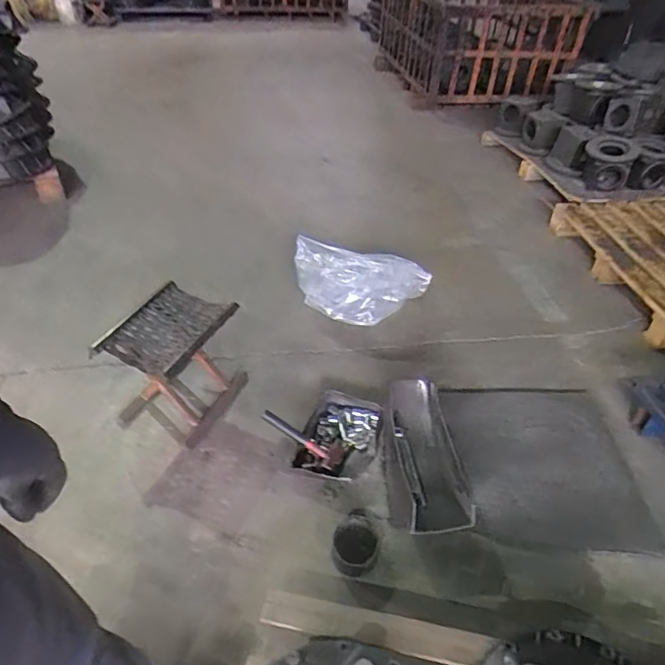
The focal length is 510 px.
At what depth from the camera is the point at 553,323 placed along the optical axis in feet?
6.179

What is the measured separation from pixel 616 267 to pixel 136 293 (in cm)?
187.6

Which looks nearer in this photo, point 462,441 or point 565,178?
point 462,441

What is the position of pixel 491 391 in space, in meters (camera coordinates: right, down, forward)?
(0.506, 0.186, 1.619)

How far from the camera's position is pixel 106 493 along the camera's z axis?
131.8 centimetres

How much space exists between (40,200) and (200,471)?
180.6cm

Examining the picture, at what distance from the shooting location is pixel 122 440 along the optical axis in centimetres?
143.6

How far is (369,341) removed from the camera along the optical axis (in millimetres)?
1835

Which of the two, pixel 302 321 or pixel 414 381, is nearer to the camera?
pixel 414 381

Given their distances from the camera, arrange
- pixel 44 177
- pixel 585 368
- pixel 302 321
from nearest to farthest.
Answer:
pixel 585 368
pixel 302 321
pixel 44 177

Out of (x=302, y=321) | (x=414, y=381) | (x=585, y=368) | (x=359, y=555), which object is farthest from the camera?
(x=302, y=321)

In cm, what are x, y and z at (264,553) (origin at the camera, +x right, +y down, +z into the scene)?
(-16.3, 52.7, 121.6)

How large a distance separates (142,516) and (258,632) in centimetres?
42.0

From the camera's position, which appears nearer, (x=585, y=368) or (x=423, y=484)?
(x=423, y=484)

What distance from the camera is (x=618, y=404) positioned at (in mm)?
1498

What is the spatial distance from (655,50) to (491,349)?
4.031ft

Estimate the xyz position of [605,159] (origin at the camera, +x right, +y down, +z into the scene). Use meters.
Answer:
(1.183, -0.752, 2.211)

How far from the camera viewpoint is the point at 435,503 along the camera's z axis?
1288mm

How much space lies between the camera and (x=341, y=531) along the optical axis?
4.061ft

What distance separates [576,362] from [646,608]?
0.765 meters

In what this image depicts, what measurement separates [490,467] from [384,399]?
0.345m

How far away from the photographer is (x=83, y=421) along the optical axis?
4.917ft

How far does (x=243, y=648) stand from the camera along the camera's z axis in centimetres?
102.4
